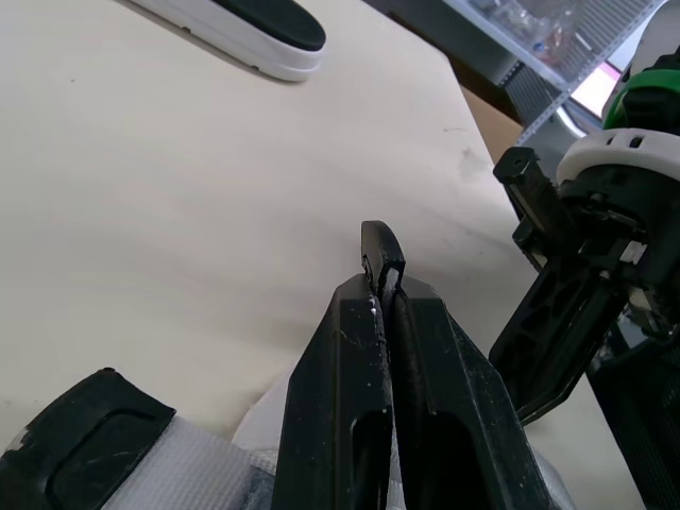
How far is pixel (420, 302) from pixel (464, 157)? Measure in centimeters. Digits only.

30.9

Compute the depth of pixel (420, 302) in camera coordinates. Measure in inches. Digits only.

3.0

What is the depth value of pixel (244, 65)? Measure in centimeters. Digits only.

25.1

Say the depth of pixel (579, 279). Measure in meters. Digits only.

0.151

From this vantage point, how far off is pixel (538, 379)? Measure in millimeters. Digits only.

146

